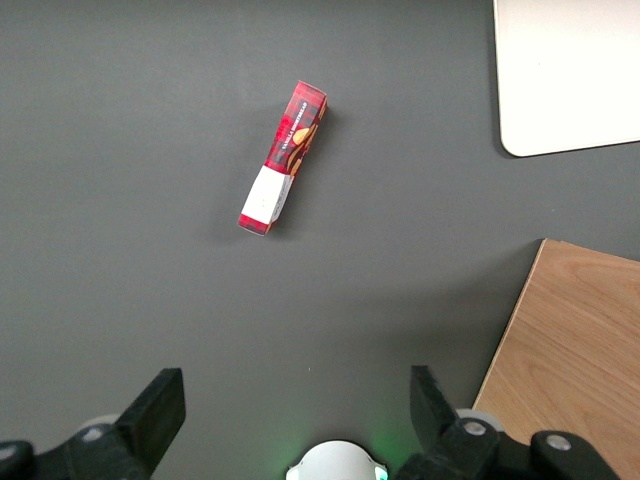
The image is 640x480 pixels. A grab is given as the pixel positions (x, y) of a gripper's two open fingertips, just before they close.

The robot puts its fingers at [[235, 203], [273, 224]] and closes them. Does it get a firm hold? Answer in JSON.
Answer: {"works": false, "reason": "off_balance"}

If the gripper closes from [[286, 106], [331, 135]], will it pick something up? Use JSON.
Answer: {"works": false, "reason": "off_balance"}

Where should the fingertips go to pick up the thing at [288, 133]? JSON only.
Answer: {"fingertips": [[263, 152], [300, 170]]}

